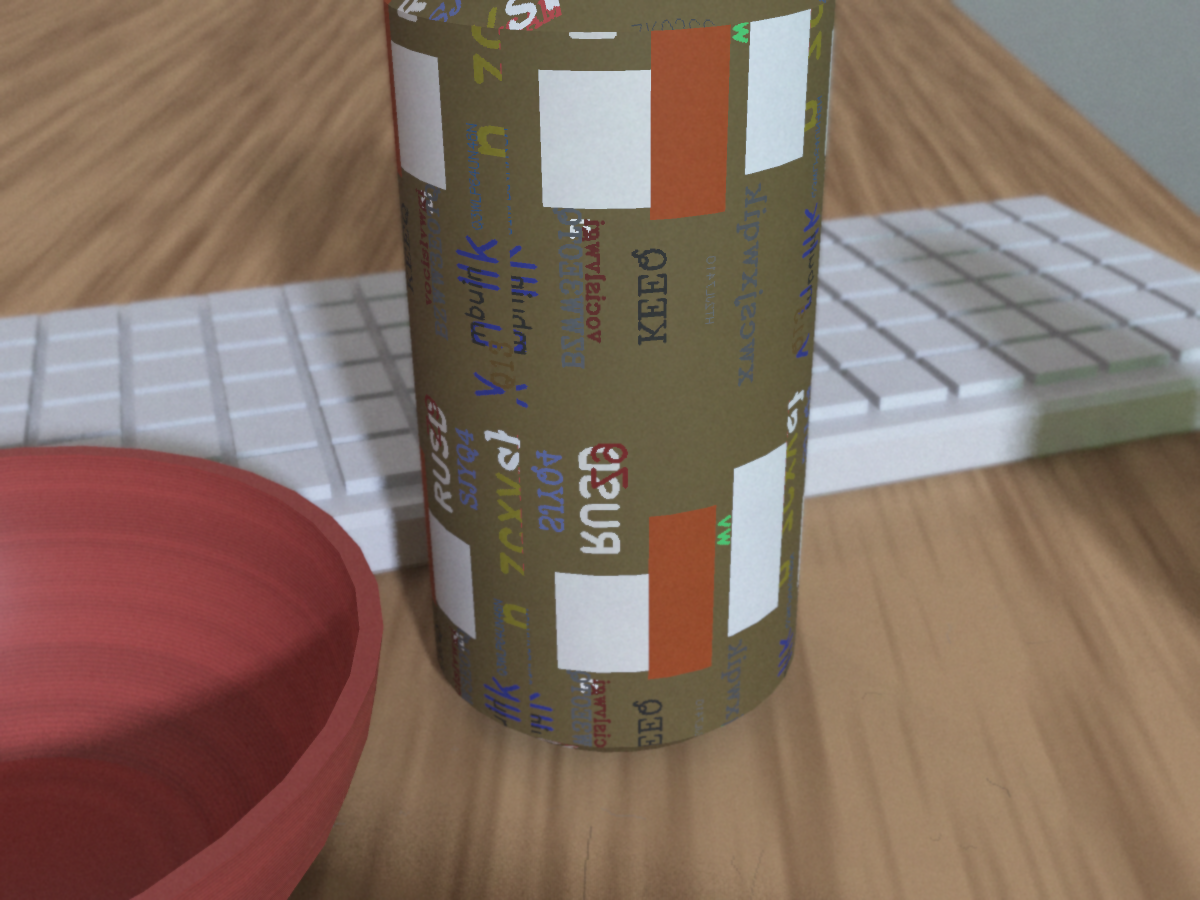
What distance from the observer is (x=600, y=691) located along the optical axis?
0.209m

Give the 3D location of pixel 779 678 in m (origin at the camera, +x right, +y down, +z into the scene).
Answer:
(0.029, 0.037, 0.226)

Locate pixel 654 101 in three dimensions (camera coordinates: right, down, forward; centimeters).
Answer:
(0.7, -4.2, 16.8)

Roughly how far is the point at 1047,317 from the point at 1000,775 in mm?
152

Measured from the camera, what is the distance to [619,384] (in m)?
0.185

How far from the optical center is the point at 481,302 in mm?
185

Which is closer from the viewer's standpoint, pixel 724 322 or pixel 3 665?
pixel 724 322

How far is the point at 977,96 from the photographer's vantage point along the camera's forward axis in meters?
0.600

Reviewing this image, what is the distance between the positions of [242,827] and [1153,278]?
11.45 inches

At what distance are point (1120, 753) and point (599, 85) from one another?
0.134 m

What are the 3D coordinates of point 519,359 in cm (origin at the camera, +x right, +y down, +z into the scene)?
(-1.1, -1.2, 18.6)

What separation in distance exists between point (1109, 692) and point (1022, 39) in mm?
1816

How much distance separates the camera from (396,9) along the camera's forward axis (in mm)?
179

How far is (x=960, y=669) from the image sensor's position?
0.240 metres

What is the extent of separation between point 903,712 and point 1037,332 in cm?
13.1

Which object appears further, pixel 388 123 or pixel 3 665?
pixel 388 123

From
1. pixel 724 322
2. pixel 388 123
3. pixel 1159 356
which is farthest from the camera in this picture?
pixel 388 123

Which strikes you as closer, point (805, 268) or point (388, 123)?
point (805, 268)

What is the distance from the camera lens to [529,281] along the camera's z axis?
0.592ft

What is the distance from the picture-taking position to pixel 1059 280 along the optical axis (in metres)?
0.357

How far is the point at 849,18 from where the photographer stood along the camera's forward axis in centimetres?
75.9

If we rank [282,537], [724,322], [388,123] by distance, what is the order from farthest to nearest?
[388,123], [282,537], [724,322]

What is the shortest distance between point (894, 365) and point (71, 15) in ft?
2.134
